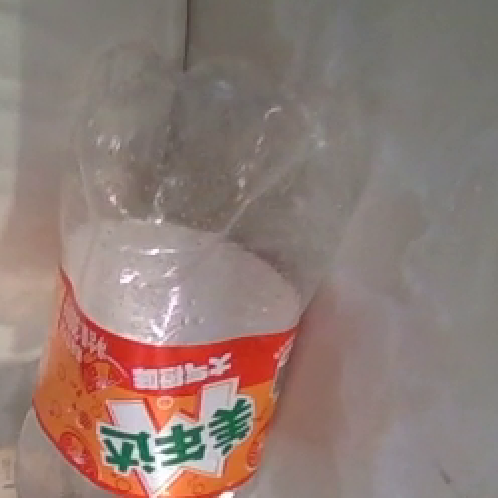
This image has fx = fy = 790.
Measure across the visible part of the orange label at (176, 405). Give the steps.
Real size ≈ 5.2 cm
Endpoints: (41, 373), (265, 427)
Apparent size = √((265 − 41)² + (427 − 373)²) = 230 px
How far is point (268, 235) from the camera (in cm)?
19.7
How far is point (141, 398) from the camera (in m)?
0.159
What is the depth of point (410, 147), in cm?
16.6
